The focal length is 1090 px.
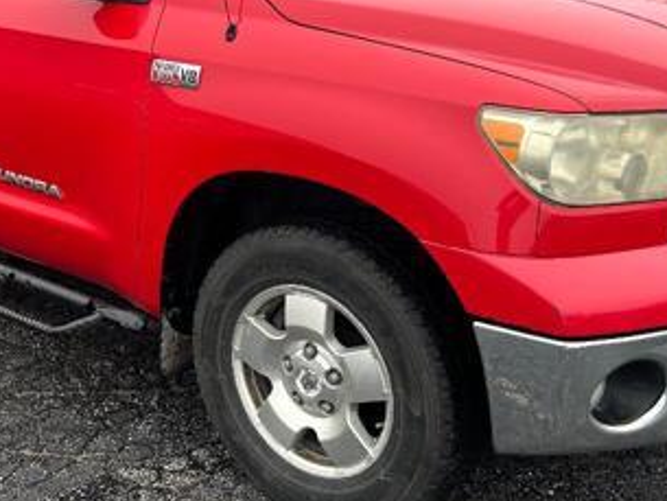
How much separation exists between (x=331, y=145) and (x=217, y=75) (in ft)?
1.26

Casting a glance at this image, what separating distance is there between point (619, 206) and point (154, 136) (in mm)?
1166

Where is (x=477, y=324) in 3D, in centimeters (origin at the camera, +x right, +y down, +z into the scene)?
(31, 16, 241)

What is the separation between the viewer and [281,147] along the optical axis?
2.57m

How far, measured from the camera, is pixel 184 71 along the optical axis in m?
2.72

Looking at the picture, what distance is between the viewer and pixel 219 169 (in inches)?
106

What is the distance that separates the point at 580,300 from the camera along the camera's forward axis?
2322 mm

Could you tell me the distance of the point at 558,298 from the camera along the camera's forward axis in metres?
2.32

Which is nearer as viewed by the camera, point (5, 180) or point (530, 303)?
point (530, 303)

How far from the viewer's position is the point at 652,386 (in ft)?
8.11

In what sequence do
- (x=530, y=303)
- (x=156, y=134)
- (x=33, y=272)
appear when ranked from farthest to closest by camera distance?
(x=33, y=272) > (x=156, y=134) > (x=530, y=303)

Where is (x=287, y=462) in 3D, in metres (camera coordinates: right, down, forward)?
(-0.12, 0.54, 2.84)

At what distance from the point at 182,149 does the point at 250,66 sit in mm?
290

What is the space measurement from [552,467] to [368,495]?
2.34 ft

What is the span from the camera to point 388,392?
8.58ft

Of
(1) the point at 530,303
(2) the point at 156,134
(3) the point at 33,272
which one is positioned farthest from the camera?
(3) the point at 33,272

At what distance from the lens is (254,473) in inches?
115

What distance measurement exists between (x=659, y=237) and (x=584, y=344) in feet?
0.96

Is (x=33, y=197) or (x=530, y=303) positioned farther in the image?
(x=33, y=197)

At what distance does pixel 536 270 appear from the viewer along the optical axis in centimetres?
234

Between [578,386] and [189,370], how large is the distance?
1.70 metres

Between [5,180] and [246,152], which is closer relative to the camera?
[246,152]

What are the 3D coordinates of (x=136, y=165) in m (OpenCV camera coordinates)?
(-0.53, -0.23, 2.86)
